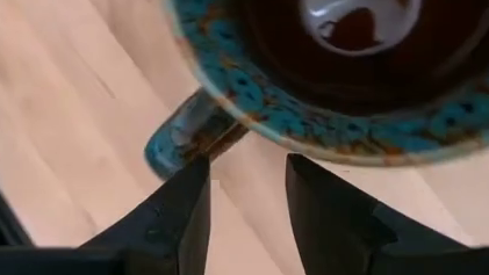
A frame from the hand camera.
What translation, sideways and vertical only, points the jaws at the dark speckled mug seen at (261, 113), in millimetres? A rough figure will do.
right 0 / up 22
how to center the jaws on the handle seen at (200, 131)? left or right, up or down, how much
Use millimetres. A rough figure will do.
left 15 / up 12
